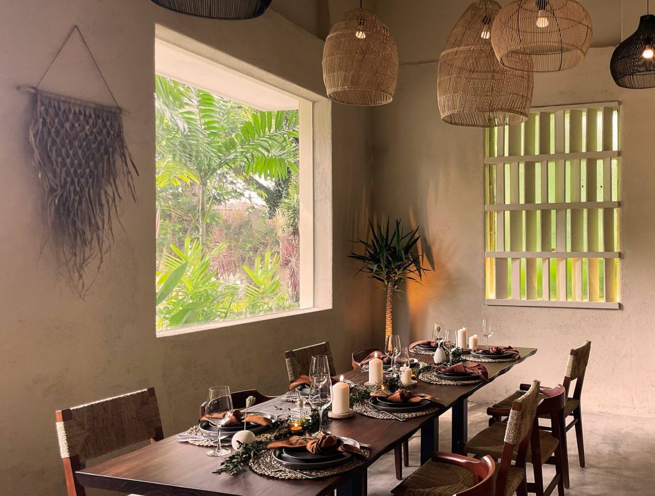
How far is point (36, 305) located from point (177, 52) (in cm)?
204

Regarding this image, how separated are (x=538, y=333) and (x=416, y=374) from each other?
294 centimetres

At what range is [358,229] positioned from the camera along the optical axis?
656cm

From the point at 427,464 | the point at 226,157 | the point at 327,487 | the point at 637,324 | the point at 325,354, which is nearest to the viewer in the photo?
the point at 327,487

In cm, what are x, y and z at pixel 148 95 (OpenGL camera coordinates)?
(-104, 89, -383)

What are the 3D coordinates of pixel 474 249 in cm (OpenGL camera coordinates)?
(144, -1, -638)

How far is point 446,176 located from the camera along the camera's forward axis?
6520 millimetres

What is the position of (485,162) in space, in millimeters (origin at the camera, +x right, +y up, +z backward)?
(1539, 833, -6371)

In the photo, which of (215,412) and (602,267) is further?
(602,267)

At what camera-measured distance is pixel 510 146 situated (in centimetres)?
638

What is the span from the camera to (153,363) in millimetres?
3855

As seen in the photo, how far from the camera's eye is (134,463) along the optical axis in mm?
2174

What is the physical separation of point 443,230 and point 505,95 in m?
3.20

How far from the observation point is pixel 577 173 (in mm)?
6062

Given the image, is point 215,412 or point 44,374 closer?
point 215,412

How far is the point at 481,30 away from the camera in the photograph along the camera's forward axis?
11.2 feet

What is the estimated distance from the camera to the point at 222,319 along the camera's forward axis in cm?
766

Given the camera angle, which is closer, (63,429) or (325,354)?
(63,429)

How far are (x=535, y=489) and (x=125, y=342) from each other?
2.29m

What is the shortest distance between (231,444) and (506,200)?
471cm

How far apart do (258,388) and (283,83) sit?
245 centimetres

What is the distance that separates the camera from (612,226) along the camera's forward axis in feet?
19.6

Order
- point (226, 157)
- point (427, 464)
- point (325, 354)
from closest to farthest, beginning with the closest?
point (427, 464) → point (325, 354) → point (226, 157)
